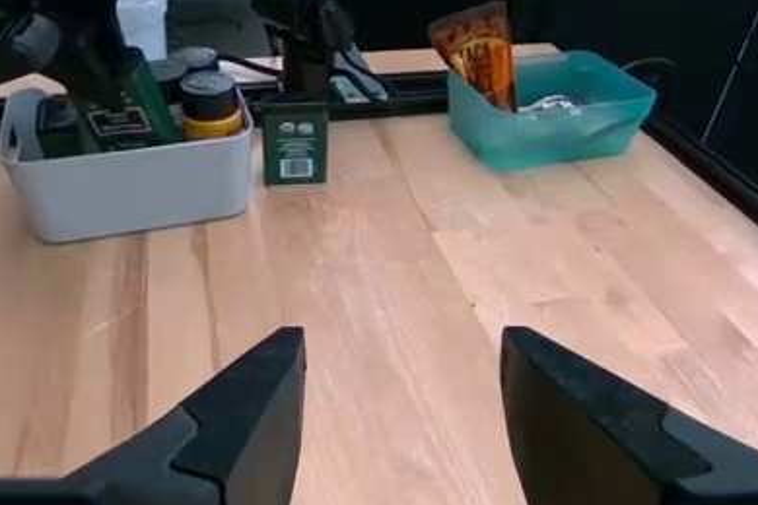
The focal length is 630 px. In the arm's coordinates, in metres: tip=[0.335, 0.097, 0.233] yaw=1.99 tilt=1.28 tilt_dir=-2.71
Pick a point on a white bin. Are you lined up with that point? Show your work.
White bin: pixel (127, 179)
Where the gripper would land, going straight down: below the picture
Offset right in the picture ≈ -0.188 m
Offset up in the picture ≈ 0.347 m
Picture right, in the arm's axes = (cos(yaw), sin(yaw)) = (cos(1.99), sin(1.99)) = (-0.407, 0.913)
Picture up, in the arm's axes = (-sin(yaw), cos(yaw)) = (-0.913, -0.407)
Move = offset right * picture right + offset up * picture up = -0.188 * (-0.407, 0.913) + 0.347 * (-0.913, -0.407) = (-0.240, -0.313) m
Target = tip + move = (0.335, 0.097) + (-0.240, -0.313) = (0.095, -0.216) m
Distance to move = sqrt((-0.240)^2 + (-0.313)^2) = 0.394 m
Lined up (within 0.02 m)? 0.394 >= 0.02, so no
